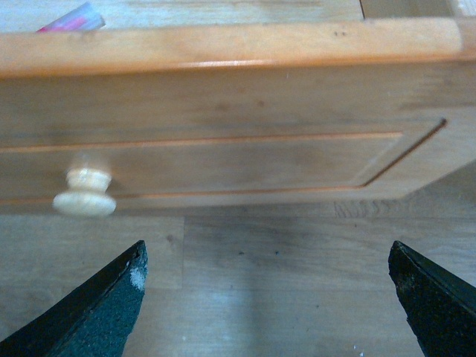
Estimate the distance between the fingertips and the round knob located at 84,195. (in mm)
81 millimeters.
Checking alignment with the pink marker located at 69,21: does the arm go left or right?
Left.
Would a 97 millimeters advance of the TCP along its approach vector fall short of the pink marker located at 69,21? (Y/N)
Y.
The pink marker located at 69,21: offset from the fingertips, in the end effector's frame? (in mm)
Left 124 millimeters, up 65 millimeters, forward 153 millimeters.
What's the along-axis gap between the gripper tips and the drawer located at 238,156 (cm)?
3.4 centimeters.
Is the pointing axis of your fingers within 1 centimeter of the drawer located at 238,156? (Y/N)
N.
